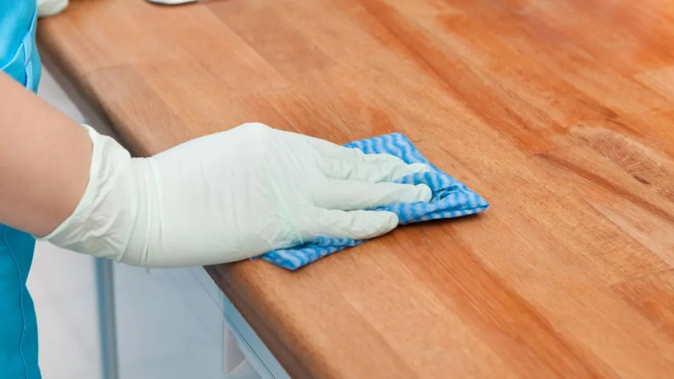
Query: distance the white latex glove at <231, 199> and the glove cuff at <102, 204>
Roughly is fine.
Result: around 8 cm
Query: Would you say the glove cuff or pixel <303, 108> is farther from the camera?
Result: pixel <303, 108>
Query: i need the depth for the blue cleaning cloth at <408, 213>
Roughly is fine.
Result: around 82 cm
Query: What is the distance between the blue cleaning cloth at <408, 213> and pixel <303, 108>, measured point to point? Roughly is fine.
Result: around 16 cm
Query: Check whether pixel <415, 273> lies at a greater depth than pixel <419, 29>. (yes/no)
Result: no
